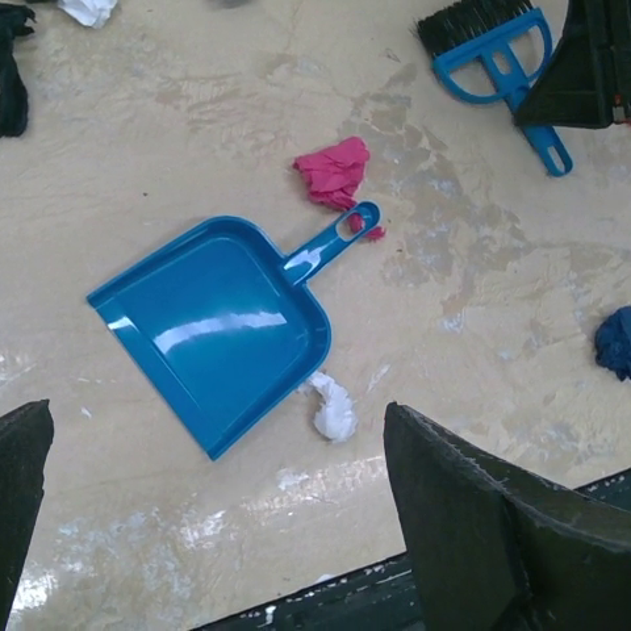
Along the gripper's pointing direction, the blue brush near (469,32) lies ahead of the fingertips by 361 millimetres.
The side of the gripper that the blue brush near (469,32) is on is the right.
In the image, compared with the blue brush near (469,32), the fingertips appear lower.
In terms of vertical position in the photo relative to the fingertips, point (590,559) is further down.
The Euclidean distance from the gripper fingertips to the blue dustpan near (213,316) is 217 millimetres.
